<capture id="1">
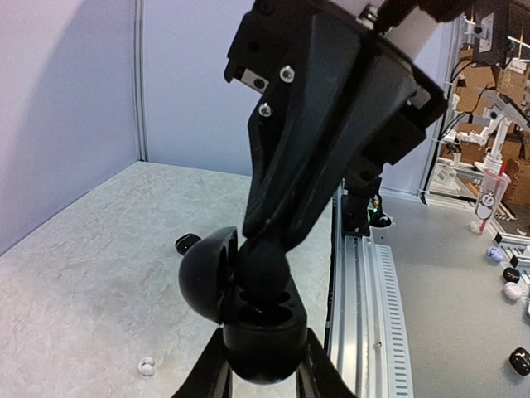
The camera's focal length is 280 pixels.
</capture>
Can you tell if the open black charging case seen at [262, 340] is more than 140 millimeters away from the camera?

No.

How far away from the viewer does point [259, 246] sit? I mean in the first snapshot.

Estimated at 76 millimeters.

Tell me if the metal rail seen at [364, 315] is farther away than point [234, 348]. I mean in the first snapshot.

Yes.

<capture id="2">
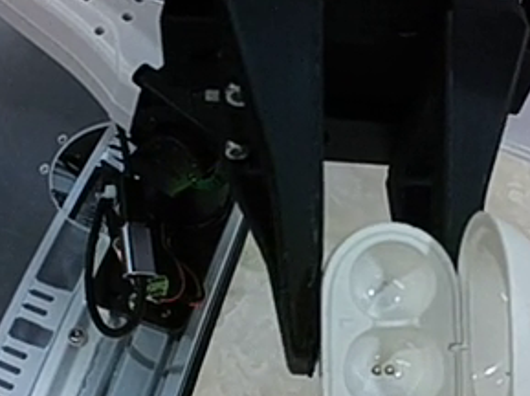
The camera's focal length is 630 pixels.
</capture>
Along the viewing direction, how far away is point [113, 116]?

Around 364 millimeters.

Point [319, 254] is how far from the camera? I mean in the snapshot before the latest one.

Roughly 568 millimeters.

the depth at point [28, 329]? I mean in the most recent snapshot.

That's 392 millimeters.

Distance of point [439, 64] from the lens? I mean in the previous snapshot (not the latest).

Roughly 659 millimeters.

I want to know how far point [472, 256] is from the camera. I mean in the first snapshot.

I'd say 562 millimeters.

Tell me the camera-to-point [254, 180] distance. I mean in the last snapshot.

159 millimeters from the camera.

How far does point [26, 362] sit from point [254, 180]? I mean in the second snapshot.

That's roughly 290 millimeters.

